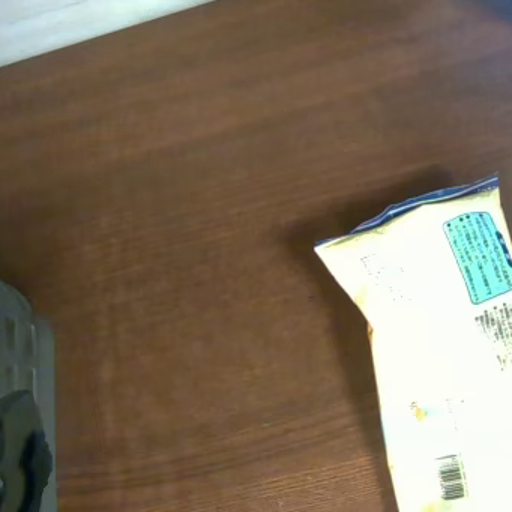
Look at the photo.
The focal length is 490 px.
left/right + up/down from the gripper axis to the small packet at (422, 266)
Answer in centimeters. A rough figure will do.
You'd move 9 cm to the right and 8 cm down.

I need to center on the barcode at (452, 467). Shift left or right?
From what I can see, right.

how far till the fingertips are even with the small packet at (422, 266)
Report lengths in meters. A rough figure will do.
The small packet at (422, 266): 0.21 m.

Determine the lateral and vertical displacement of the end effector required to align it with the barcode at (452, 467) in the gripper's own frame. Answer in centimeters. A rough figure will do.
To center the barcode at (452, 467) on the tool axis, the gripper moves 11 cm to the right and 19 cm down.

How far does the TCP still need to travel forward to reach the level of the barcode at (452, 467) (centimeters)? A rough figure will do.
Something like 14 cm.

